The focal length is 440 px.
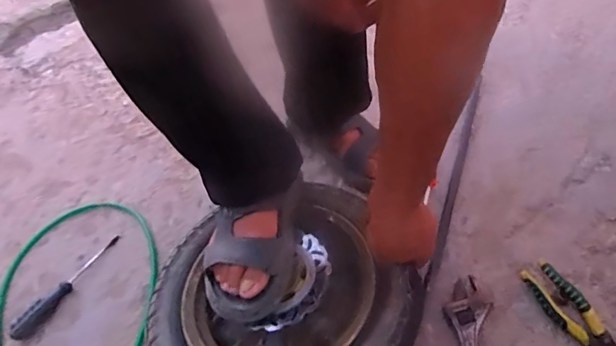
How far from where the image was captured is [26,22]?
1535mm

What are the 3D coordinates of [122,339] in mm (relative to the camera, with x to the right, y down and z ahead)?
(-268, 246, 718)

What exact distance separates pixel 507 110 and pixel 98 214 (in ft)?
2.82

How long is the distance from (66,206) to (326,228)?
520 mm

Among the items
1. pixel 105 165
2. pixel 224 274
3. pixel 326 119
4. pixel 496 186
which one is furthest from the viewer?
pixel 105 165

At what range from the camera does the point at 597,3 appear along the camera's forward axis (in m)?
1.09

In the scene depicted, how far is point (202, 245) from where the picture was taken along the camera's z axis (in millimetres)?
720

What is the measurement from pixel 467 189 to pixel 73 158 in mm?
808

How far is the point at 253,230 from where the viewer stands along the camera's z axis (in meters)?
0.63

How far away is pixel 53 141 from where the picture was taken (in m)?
1.04

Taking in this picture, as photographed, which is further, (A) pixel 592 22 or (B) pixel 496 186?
(A) pixel 592 22

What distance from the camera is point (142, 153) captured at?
97.5cm

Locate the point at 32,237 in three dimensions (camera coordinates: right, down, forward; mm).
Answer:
(-485, 112, 880)

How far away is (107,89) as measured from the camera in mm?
1122

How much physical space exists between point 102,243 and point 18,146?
0.38 metres

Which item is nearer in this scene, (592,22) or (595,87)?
(595,87)

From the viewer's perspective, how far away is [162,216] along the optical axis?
33.35 inches

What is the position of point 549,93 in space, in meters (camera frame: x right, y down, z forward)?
(0.561, -0.186, 0.948)

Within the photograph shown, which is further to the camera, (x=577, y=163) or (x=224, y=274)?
(x=577, y=163)

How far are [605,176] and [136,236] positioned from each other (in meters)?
0.85

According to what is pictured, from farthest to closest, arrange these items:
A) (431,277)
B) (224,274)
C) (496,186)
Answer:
(496,186) > (431,277) > (224,274)

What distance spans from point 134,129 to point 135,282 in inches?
15.26

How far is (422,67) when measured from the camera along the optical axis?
314mm
